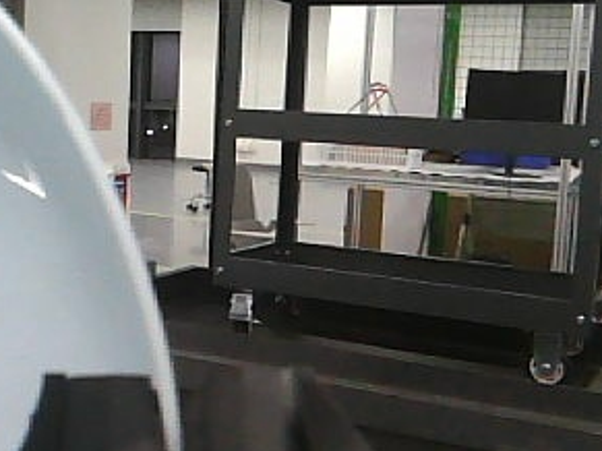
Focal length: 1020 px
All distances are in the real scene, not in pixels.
distance from pixel (25,193) to pixel (226,216) - 172 cm
depth at pixel (40,425) - 10 cm
pixel (56,323) z-depth - 14 cm
